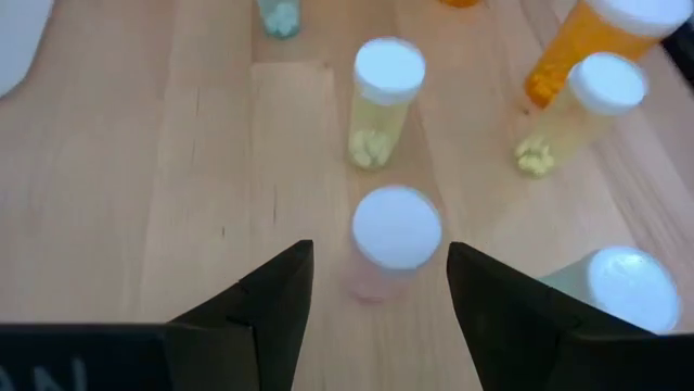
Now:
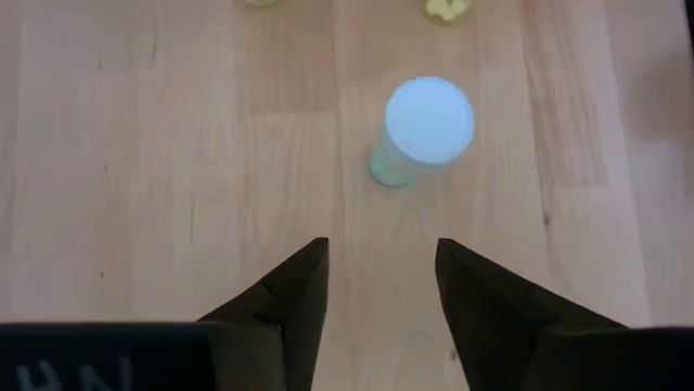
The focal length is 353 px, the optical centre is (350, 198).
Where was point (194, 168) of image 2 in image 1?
[323, 339]
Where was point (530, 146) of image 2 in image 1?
hidden
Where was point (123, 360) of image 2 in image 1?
on the gripper
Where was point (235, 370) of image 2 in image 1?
on the gripper
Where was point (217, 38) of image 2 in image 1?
[332, 202]
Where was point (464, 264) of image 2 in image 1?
on the gripper
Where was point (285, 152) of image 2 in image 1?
[414, 312]
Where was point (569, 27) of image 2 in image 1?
[641, 170]
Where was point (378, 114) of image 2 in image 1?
hidden
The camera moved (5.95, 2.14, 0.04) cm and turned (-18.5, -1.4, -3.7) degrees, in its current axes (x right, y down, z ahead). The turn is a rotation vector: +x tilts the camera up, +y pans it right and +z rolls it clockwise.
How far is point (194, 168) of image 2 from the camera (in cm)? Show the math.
In image 1: (323, 339)
Lens distortion: small
Corrected for the turn = (323, 339) rotated by (18.5, 1.4, 3.7) degrees = (328, 217)
Shift in x = 328 − 194 = 134 px
Pixels from centre = 328 − 350 = -22 px
Depth = (focal length × move right − pixels from centre × move ahead) / shift = (353 × 5.95 − (-22) × 0.04) / 134 = (2100.35 − (-0.88)) / 134 = 2101.23 / 134 = 15.7 cm
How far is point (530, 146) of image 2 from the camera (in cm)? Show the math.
In image 1: hidden, so can't triangulate
Depth by eye ≈ 17.0 cm
